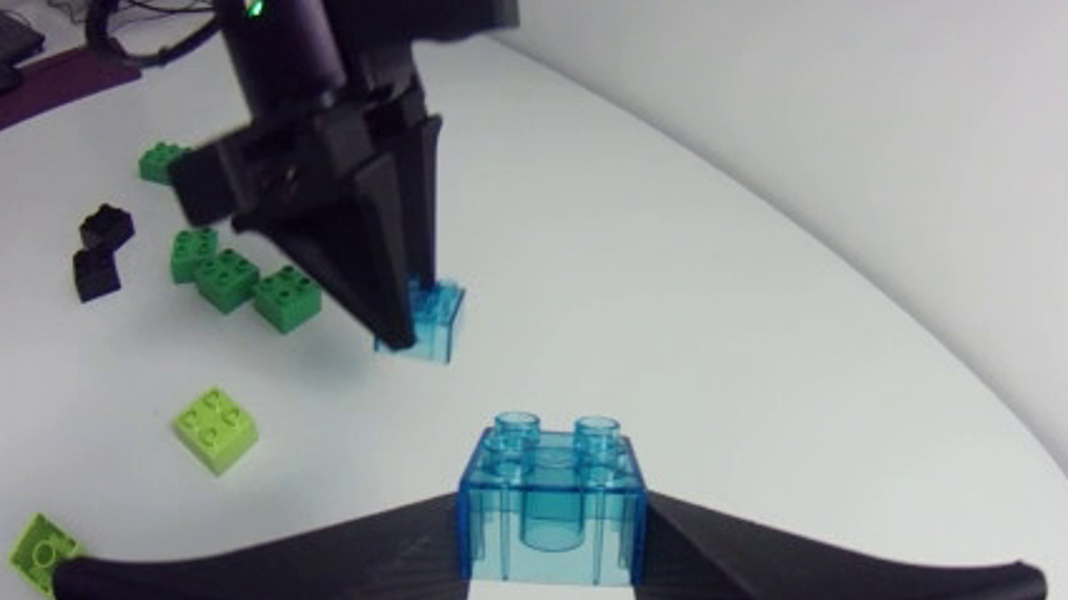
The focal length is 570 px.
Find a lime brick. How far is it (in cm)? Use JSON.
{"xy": [214, 428], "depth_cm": 23.5}
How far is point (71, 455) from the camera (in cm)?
21.5
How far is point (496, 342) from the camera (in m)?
0.358
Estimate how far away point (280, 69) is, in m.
0.147
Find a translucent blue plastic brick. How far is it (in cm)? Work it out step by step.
Position in the image: (549, 490)
Opposite edges: (458, 493), (644, 503)
Span in the image = √((644 - 458)² + (503 - 493)²) = 186 px
True span ≈ 3.2 cm
Distance = focal length · true span / span in the image = 570 · 3.2 / 186 = 9.8 cm
